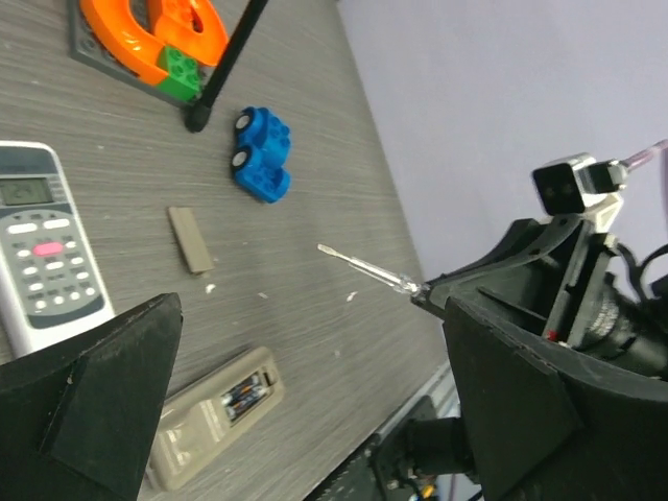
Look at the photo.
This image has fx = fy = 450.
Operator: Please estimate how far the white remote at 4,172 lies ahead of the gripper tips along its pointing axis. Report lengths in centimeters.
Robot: 10.5 centimeters.
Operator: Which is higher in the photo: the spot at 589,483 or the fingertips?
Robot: The fingertips.
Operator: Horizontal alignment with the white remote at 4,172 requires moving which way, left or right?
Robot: Left.
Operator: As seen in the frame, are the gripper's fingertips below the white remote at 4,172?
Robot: Yes.
